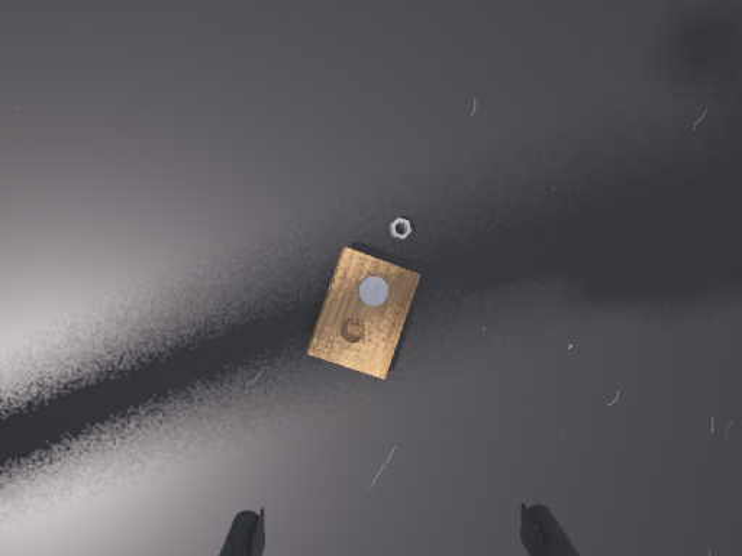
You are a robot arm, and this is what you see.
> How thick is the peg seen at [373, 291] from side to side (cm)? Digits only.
2
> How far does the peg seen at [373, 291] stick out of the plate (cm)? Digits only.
1
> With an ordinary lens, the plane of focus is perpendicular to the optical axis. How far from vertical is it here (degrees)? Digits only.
79
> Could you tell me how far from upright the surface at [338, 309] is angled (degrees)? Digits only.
90
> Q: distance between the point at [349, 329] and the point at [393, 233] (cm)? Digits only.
7
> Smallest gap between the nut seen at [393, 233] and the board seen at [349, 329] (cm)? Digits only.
2
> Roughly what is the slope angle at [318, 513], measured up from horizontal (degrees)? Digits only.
0
